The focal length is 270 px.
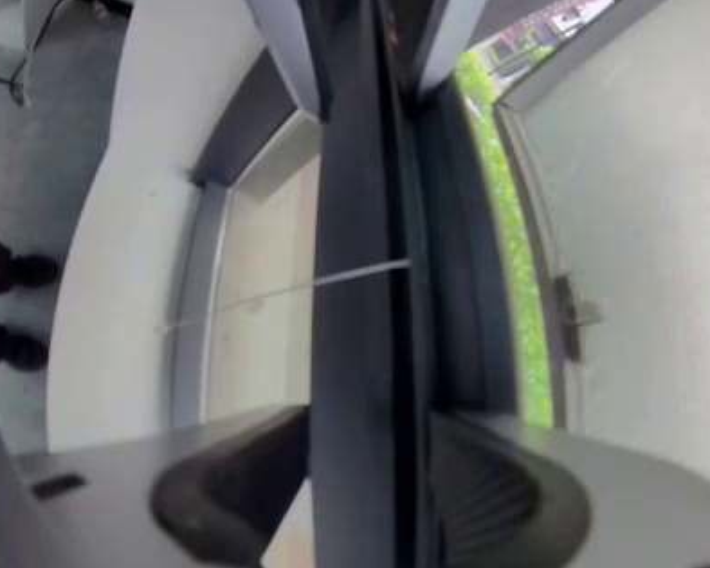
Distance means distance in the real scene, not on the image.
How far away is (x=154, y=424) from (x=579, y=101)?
1.096m

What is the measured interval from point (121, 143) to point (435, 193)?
850 mm

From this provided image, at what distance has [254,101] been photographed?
0.469m

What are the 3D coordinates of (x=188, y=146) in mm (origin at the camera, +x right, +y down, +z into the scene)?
(-439, -356, 602)

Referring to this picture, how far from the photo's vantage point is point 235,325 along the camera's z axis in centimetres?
72.7

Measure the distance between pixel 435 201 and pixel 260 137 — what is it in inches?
23.32

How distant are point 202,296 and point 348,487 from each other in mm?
680

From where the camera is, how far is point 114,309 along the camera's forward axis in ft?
1.791

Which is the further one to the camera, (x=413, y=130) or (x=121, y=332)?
(x=121, y=332)

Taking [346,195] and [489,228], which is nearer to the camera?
[489,228]

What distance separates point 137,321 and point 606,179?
0.975 m

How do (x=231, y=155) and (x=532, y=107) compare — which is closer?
(x=532, y=107)

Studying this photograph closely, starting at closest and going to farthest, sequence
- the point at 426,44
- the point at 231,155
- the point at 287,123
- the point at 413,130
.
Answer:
the point at 426,44
the point at 413,130
the point at 287,123
the point at 231,155

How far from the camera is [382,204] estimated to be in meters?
0.126

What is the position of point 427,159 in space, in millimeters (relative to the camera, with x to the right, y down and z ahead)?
(37, -62, 126)

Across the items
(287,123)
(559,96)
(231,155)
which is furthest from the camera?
(231,155)

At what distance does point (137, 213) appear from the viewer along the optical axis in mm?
608

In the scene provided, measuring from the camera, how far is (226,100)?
1.587 feet

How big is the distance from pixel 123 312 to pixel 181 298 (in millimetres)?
153

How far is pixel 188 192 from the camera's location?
713 millimetres

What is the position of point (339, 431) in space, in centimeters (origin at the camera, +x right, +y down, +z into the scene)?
(-0.8, 7.9, 13.5)

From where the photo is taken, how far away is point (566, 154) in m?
0.332

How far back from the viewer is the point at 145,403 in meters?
0.551
